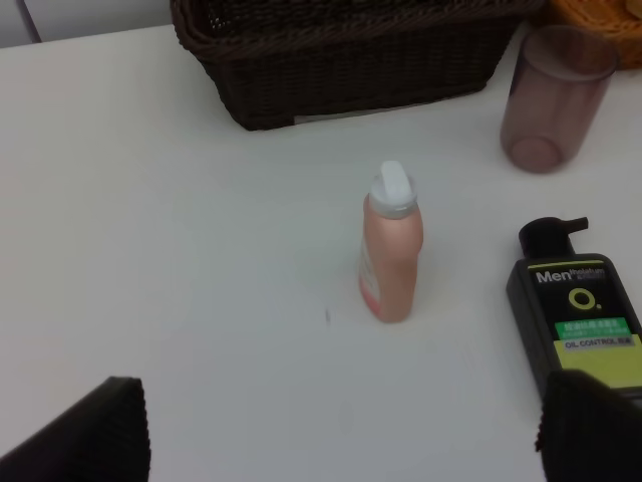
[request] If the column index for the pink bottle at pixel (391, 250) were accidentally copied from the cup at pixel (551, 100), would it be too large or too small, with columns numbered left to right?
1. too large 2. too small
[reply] 1.
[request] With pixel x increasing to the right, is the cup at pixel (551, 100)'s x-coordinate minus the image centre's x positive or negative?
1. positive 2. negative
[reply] 1.
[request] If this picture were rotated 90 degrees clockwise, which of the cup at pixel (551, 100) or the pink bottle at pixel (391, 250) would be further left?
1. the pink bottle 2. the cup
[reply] 1.
